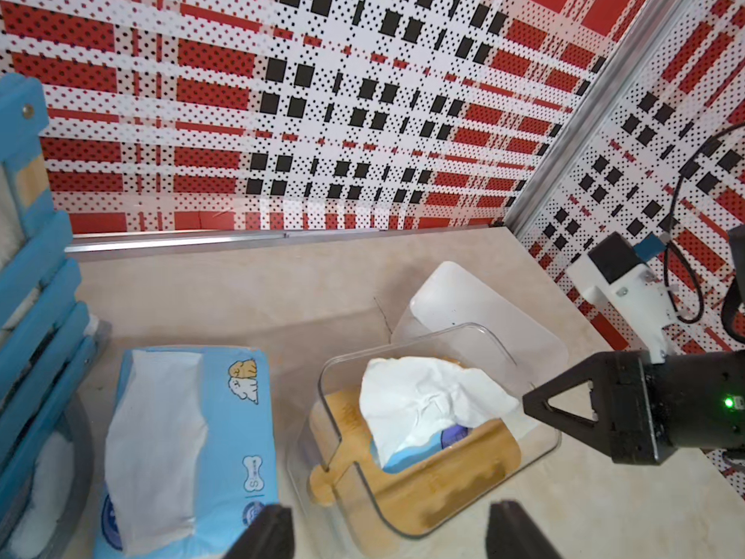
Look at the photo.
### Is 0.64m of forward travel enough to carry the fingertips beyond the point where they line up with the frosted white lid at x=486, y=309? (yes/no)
yes

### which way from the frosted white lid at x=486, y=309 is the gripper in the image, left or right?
left

